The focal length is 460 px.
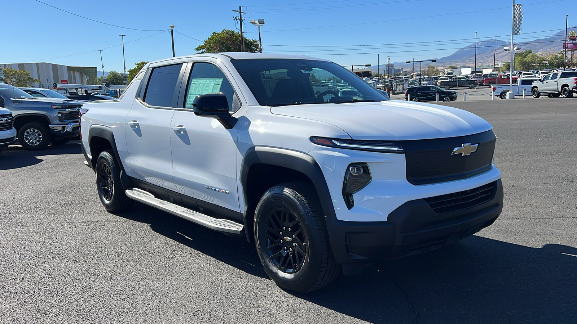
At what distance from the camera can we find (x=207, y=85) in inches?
173

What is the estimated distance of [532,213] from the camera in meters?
5.32

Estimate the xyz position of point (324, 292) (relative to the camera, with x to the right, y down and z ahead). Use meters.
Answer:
(0.28, 1.01, 3.57)

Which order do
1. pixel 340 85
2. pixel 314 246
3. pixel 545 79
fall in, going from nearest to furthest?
pixel 314 246
pixel 340 85
pixel 545 79

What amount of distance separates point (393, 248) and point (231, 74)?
2.10m

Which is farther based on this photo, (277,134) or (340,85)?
(340,85)

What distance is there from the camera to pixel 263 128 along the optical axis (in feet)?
11.7

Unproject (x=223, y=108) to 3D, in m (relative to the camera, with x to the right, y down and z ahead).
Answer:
(-0.53, -0.44, 3.75)

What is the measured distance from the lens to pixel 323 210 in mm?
3135

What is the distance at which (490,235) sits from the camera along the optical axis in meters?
4.66

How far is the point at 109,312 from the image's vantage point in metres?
3.35

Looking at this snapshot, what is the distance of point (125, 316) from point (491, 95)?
42.0 meters

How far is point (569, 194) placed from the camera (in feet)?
20.0

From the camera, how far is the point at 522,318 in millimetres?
3055

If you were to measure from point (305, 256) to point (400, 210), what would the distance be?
30.4 inches

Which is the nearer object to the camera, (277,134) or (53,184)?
(277,134)

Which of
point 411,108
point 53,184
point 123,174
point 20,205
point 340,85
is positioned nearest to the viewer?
point 411,108

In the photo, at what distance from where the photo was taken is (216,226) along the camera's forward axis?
393 cm

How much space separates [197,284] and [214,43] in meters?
47.0

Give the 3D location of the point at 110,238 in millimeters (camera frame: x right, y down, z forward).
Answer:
(-1923, 834, 4980)

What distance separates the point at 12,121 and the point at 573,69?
63262 millimetres

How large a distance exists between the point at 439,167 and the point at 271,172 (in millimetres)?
1335

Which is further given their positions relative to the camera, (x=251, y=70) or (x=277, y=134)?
(x=251, y=70)
